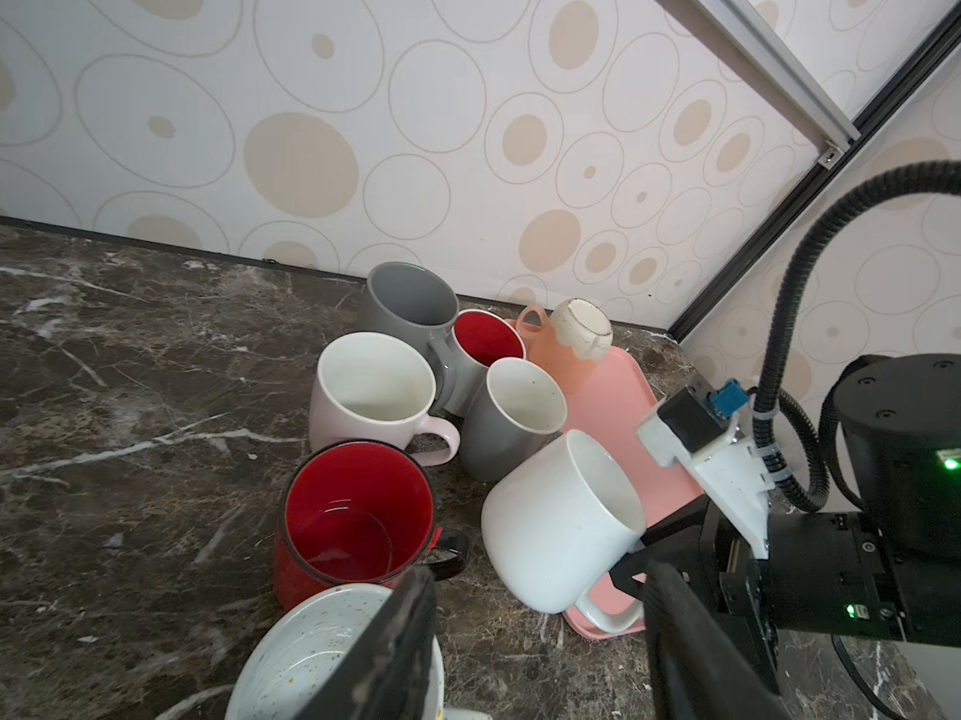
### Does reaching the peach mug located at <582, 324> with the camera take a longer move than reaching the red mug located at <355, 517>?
yes

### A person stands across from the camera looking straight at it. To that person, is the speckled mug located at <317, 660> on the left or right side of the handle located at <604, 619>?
right

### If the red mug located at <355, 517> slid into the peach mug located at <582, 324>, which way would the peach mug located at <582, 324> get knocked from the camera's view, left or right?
right

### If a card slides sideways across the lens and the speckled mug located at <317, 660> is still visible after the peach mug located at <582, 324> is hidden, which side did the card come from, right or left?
right

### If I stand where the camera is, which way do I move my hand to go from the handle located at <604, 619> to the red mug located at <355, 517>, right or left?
left

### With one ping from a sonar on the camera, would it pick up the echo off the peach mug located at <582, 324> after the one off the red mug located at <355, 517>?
yes

